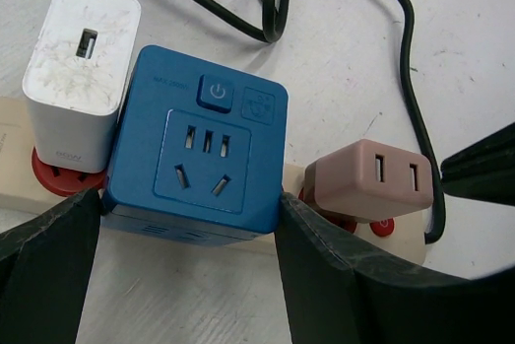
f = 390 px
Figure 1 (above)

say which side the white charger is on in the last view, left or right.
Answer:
Left
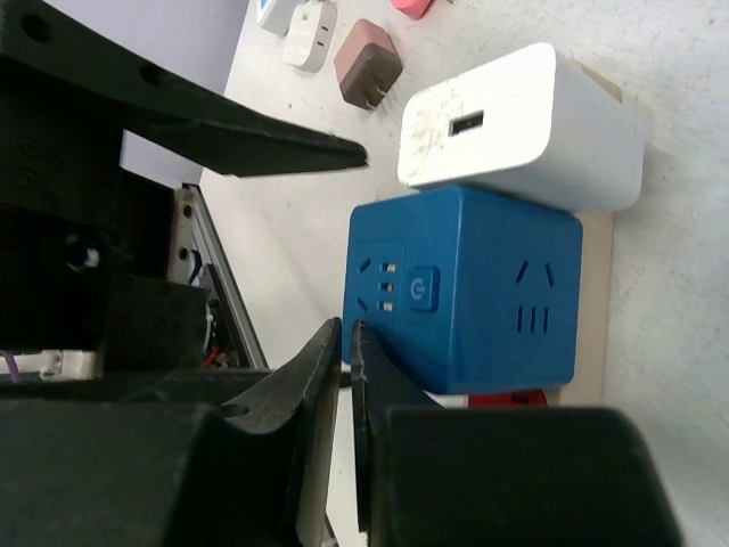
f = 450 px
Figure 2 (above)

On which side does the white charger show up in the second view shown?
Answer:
Right
